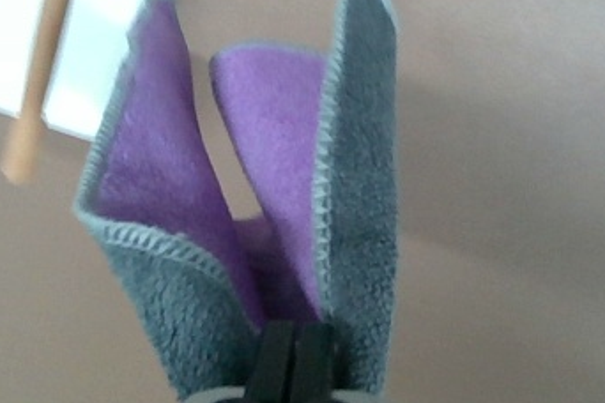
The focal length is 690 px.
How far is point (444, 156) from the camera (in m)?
0.48
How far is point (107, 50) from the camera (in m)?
0.43
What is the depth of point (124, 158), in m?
0.18
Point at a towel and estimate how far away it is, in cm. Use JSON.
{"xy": [206, 276], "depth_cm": 15.1}
